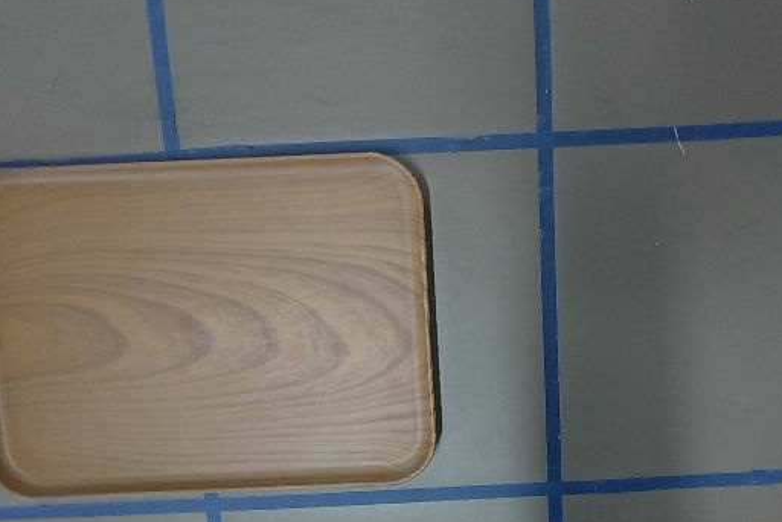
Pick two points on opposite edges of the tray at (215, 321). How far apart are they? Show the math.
Real span ~ 22.6 cm
Opposite edges: (206, 160), (218, 488)
Span in pixels = sqrt((218 - 206)**2 + (488 - 160)**2) = 328 px
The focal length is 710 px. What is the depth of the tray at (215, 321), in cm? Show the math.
Distance = focal length * real span / span in pixels = 710 * 22.6 / 328 = 48.9 cm
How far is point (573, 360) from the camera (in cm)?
48.9
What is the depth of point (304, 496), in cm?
50.2
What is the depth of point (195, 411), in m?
0.490
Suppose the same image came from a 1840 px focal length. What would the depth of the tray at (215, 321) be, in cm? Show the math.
Distance = focal length * real span / span in pixels = 1840 * 22.6 / 328 = 126.8 cm
